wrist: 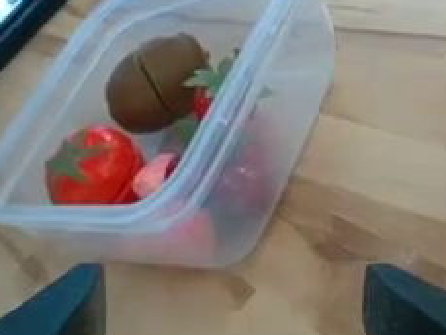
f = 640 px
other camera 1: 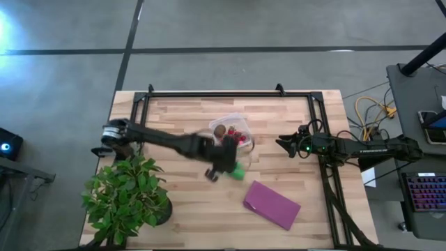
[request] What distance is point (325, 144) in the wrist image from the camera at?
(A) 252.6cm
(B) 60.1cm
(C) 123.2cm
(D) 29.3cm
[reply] (D) 29.3cm
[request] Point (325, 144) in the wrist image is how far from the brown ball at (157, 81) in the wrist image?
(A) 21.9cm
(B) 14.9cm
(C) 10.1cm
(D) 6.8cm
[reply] (C) 10.1cm
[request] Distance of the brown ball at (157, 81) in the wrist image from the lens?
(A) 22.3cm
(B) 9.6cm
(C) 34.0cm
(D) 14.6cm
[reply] (C) 34.0cm
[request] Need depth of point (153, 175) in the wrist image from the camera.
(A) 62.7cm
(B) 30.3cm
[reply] (B) 30.3cm
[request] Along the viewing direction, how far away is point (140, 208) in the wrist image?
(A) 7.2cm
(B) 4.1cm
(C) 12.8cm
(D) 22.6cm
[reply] (D) 22.6cm
